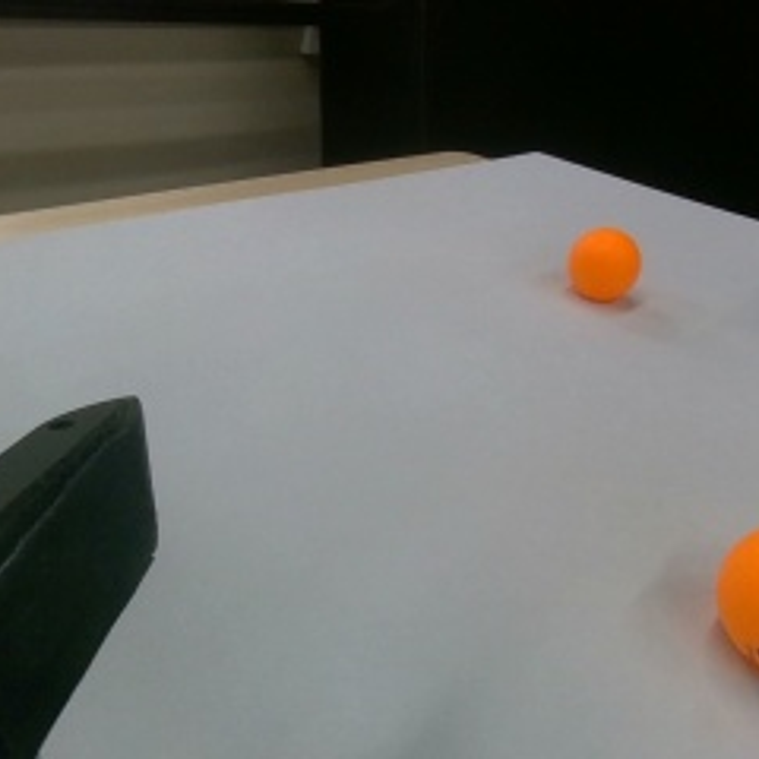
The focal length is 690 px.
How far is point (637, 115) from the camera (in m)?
1.01
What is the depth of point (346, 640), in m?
0.18
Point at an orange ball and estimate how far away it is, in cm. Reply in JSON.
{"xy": [605, 254], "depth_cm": 36.9}
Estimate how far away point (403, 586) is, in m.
0.20
